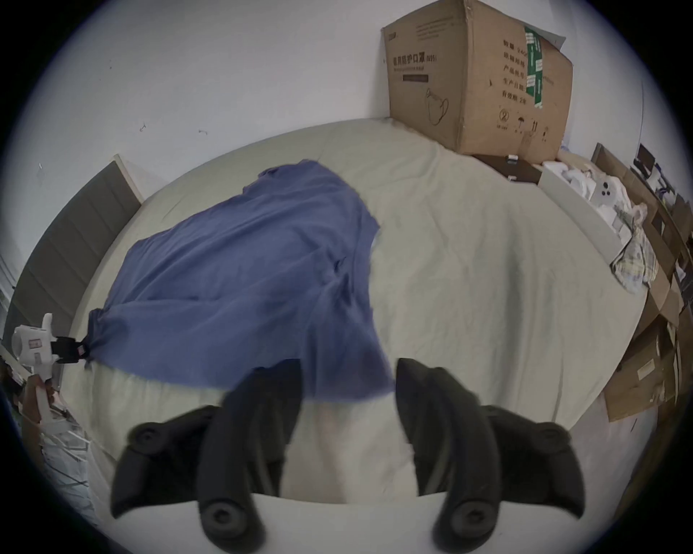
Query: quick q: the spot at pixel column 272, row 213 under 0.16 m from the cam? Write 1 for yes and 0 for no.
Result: 0
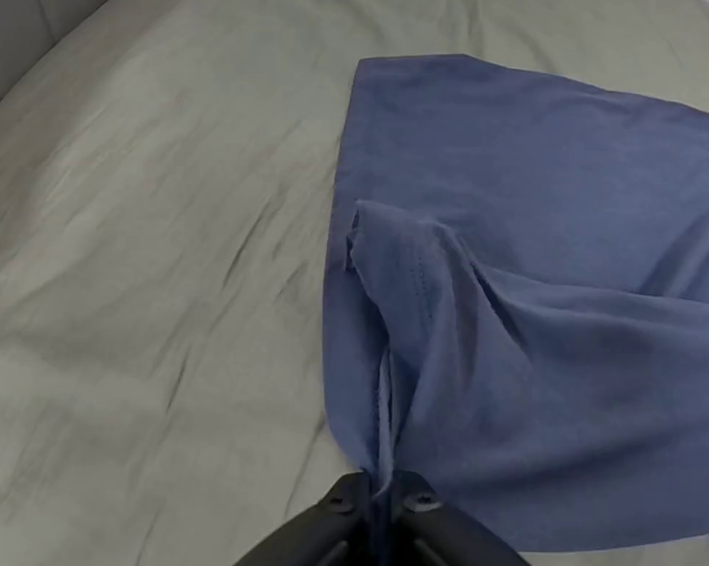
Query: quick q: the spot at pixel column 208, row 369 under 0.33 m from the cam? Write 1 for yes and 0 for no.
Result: 1
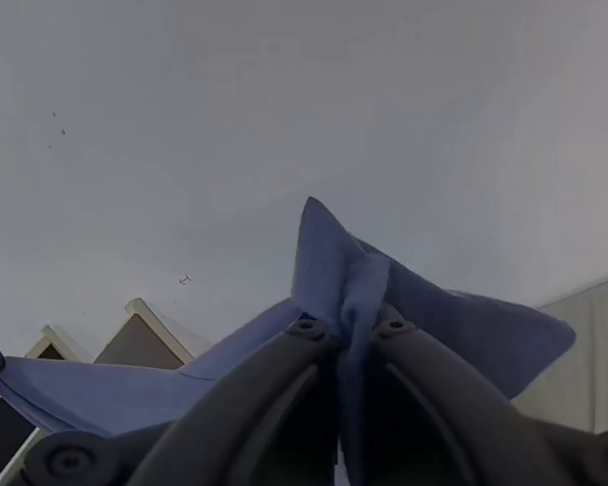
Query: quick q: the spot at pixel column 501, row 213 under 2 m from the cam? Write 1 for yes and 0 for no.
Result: 1
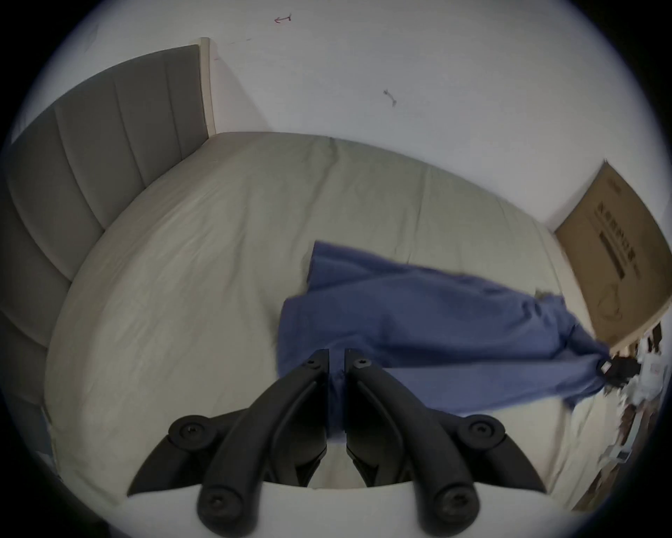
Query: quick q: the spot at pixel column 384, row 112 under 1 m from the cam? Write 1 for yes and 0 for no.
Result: 1
